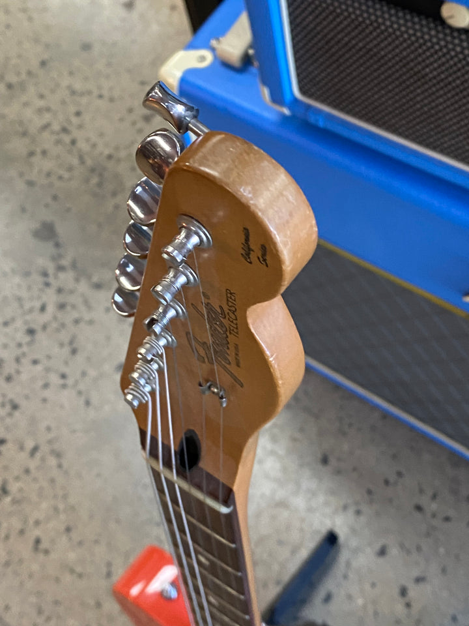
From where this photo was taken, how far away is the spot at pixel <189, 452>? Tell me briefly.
Roughly 42.2cm.

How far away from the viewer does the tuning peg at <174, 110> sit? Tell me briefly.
Estimated at 32.8cm.

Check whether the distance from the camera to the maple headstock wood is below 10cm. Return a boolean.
false

